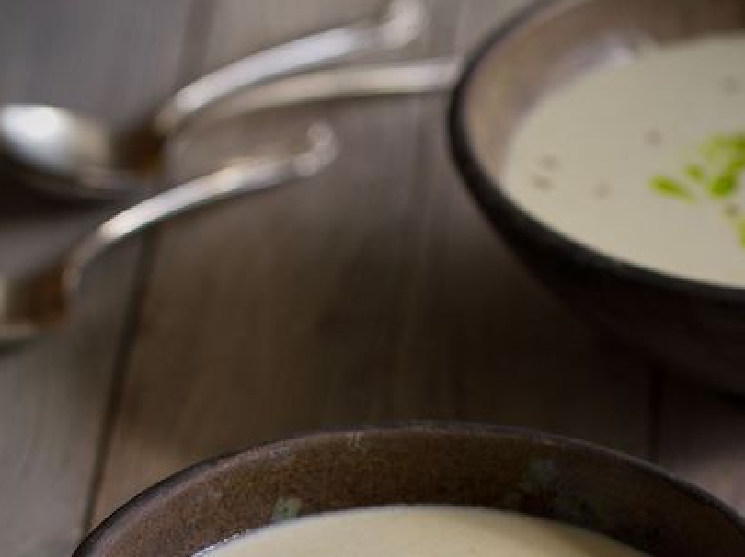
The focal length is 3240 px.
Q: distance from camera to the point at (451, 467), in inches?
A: It's about 28.8 inches away.
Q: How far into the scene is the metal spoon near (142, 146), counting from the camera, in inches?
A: Somewhere near 37.8 inches.
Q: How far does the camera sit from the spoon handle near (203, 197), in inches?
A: Its depth is about 36.9 inches.
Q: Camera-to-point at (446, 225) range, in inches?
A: Looks like 36.8 inches.
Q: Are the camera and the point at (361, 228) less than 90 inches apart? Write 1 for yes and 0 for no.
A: 1
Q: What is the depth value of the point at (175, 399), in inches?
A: I'd say 34.0 inches.
